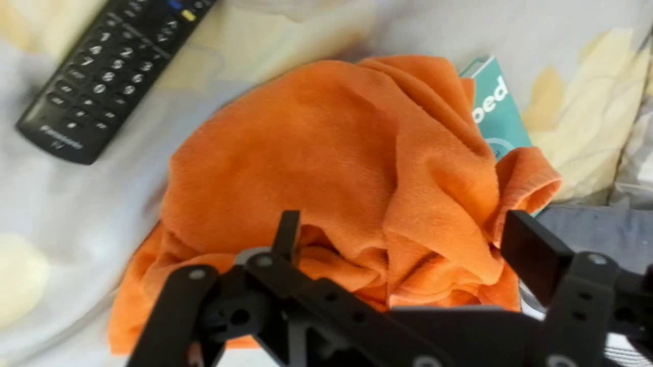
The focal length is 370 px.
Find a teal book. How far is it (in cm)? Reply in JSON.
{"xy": [495, 113], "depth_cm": 41.3}
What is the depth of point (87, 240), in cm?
28.9
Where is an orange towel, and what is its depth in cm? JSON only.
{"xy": [350, 144], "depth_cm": 26.5}
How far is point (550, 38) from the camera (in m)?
0.439
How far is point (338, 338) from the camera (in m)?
0.080
